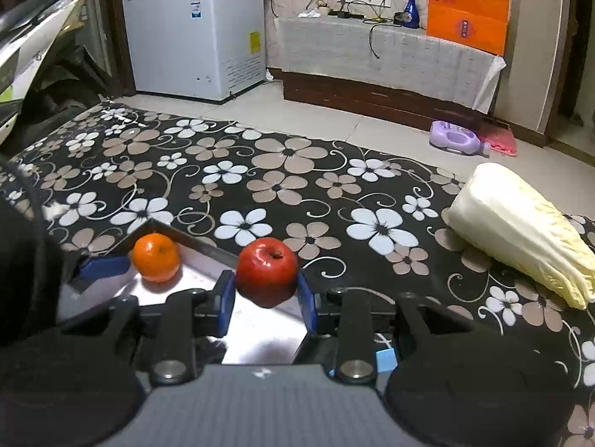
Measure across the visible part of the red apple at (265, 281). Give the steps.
Real span ≈ 3.1 cm
Opposite edges: (262, 306), (271, 238)
Span in the image = √((271 - 262)² + (306 - 238)²) = 69 px
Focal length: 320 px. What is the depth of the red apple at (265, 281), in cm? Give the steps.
Depth = focal length × real span / span in the image = 320 × 3.1 / 69 = 14.4 cm
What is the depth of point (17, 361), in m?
0.045
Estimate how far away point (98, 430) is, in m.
0.036
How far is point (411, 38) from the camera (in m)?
1.273
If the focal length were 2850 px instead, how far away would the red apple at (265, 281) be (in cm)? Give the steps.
Depth = focal length × real span / span in the image = 2850 × 3.1 / 69 = 128.0 cm
